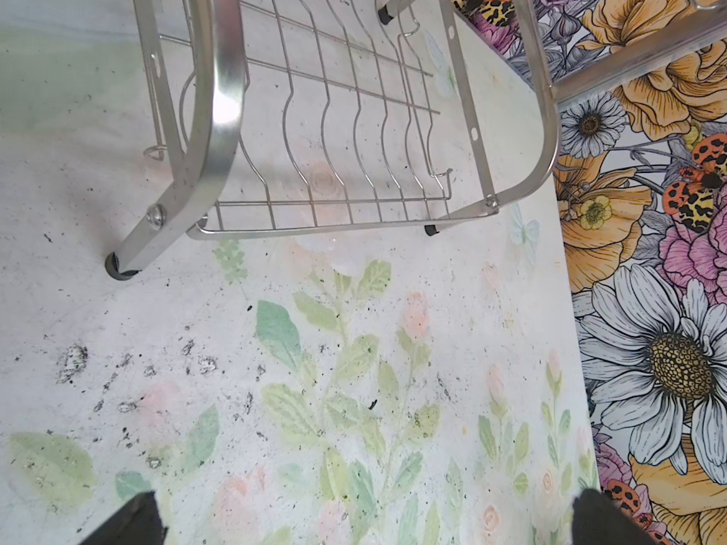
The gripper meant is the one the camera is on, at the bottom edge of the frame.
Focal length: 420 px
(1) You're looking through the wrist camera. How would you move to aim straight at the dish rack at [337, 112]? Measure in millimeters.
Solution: Jog 26 mm left and 42 mm up.
